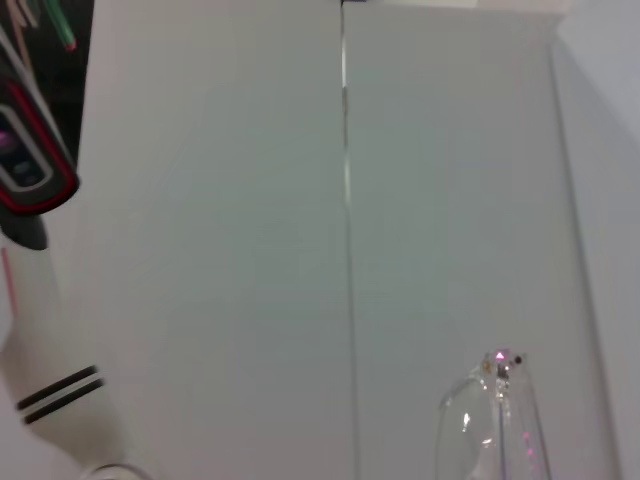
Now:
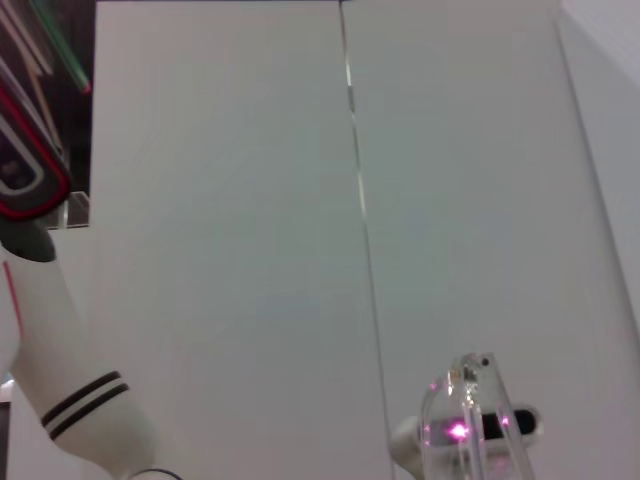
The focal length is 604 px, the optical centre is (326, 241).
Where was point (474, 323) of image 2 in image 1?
[444, 329]
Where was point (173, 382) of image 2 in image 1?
[147, 364]
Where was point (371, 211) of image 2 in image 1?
[355, 212]
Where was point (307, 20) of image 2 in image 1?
[308, 15]
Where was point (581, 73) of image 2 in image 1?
[568, 95]
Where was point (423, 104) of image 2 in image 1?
[414, 111]
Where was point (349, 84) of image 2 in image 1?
[344, 85]
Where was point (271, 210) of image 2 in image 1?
[257, 202]
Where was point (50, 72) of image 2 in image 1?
[35, 25]
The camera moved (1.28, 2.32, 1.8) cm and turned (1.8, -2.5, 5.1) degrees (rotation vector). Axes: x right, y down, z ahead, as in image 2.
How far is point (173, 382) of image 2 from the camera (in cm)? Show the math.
Same point in image 1: (147, 364)
Lens distortion: small
With the camera's turn undone = (147, 364) rotated by (-1.8, 2.5, -5.1) degrees = (186, 397)
Disparity in y = 397 - 382 = 15 px
Pixels from centre = 397 - 241 = 156 px
Depth = (focal length * move down - pixels from centre * move ahead) / disparity = (604 * 2.32 - 156 * 1.8) / 15 = (1401.28 - 280.8) / 15 = 1120.48 / 15 = 74.7 cm
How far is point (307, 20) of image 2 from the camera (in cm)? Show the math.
Same point in image 1: (308, 15)
Lens distortion: small
With the camera's turn undone = (308, 15) rotated by (-1.8, 2.5, -5.1) degrees = (315, 38)
Disparity in y = 38 - 20 = 18 px
Pixels from centre = 38 - 241 = -203 px
Depth = (focal length * move down - pixels from centre * move ahead) / disparity = (604 * 2.32 - (-203) * 1.8) / 18 = (1401.28 - (-365.4)) / 18 = 1766.68 / 18 = 98.1 cm
